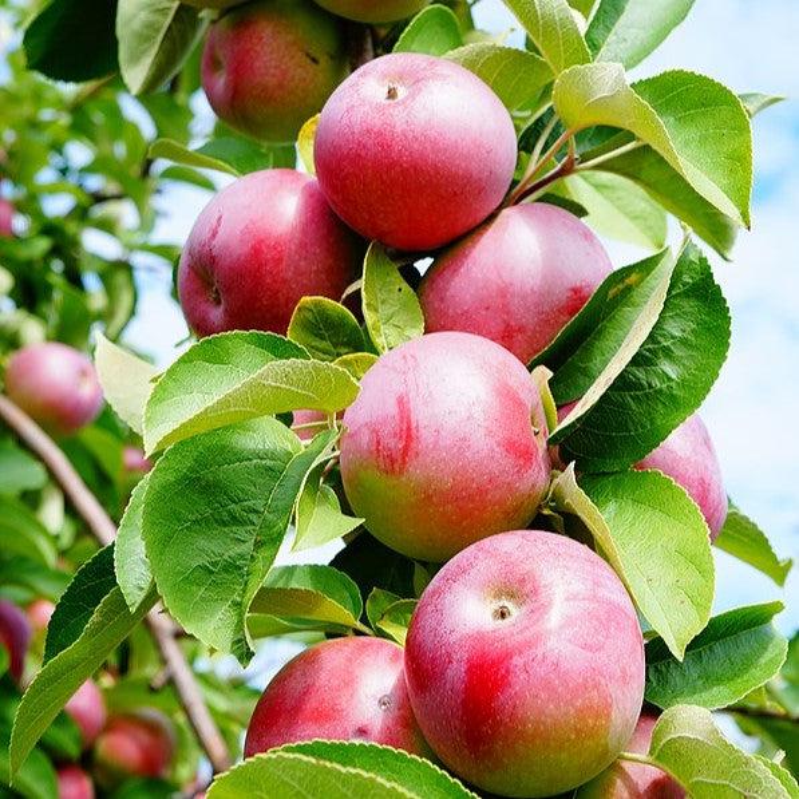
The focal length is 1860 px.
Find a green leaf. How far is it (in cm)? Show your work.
Pixel: (222, 522)
Edges: (185, 627), (265, 418)
Size in pixels = sqrt((265 - 185)**2 + (627 - 418)**2) = 224 px
Real size ~ 7.2 cm
Depth = focal length * real size / size in pixels = 1860 * 7.2 / 224 = 59.8 cm
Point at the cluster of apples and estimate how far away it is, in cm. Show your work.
Pixel: (451, 440)
Edges: (360, 71), (531, 794)
Size in pixels = sqrt((531 - 360)**2 + (794 - 71)**2) = 743 px
Real size ~ 23.8 cm
Depth = focal length * real size / size in pixels = 1860 * 23.8 / 743 = 59.6 cm
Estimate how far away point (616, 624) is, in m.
0.55
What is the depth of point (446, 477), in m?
0.58
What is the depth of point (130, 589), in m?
0.60
